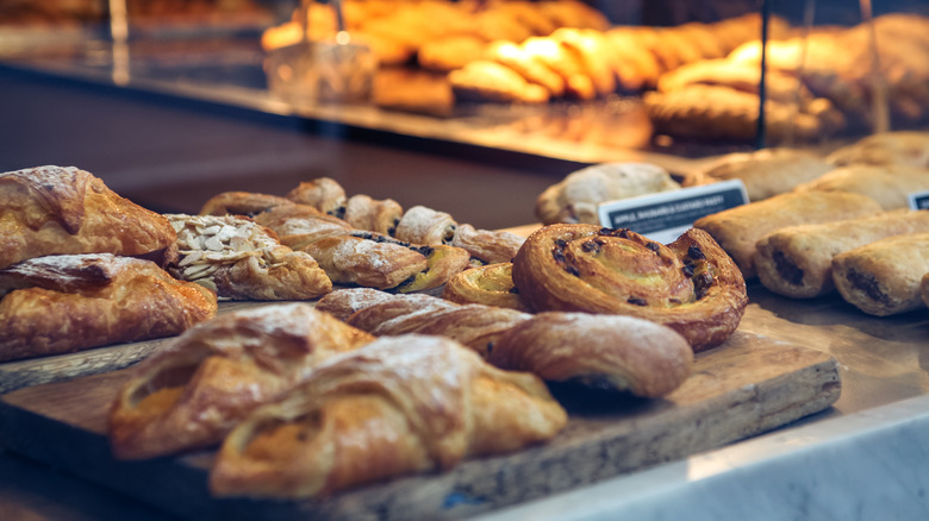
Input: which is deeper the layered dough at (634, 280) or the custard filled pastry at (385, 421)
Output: The layered dough is deeper.
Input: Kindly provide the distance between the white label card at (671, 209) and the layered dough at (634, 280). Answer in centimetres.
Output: Estimated: 22.2cm.
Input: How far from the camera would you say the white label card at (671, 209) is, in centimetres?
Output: Estimated at 85.4cm.
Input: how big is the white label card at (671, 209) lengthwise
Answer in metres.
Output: Estimated 0.087m.
